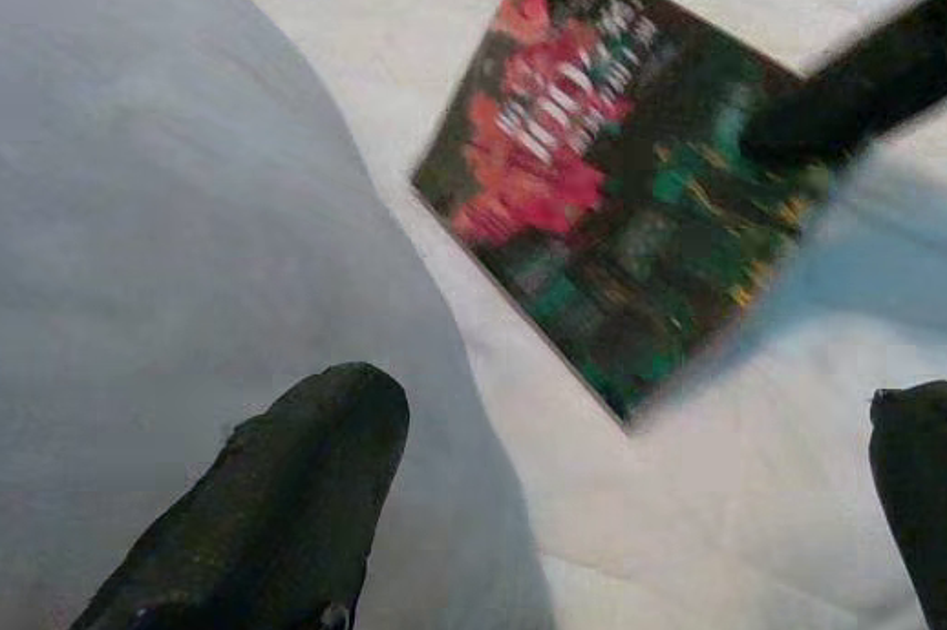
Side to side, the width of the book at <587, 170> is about 6 inches.
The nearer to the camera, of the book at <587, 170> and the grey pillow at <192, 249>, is the grey pillow.
